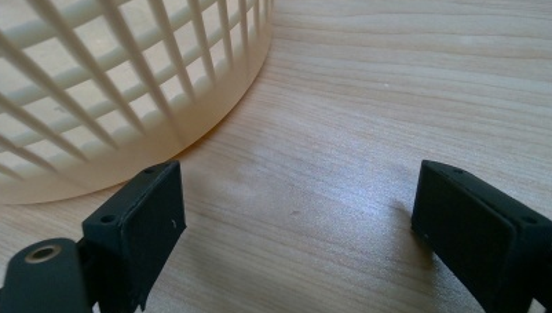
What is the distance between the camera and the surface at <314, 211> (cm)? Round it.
11
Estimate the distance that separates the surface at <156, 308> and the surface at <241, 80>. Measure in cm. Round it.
9
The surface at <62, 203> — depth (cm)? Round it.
12
